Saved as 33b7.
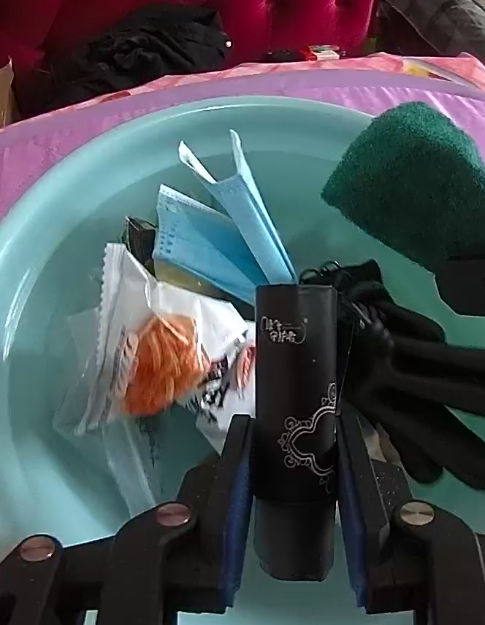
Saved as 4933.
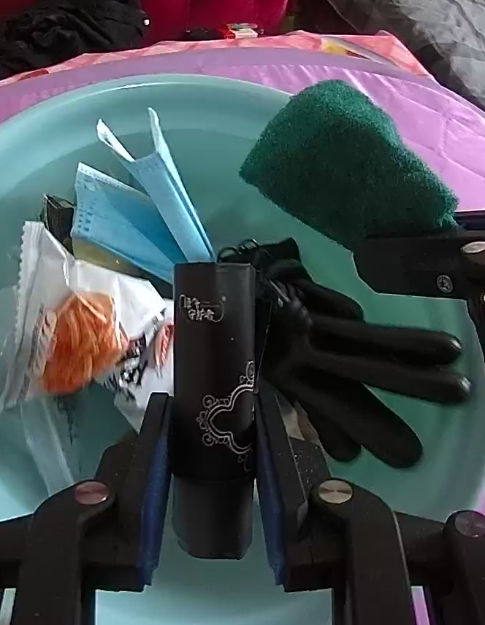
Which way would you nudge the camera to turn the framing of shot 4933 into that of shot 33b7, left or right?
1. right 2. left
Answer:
2.
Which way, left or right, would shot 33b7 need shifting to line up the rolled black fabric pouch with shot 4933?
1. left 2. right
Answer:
1.
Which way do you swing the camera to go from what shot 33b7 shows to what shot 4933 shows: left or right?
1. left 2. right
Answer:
2.
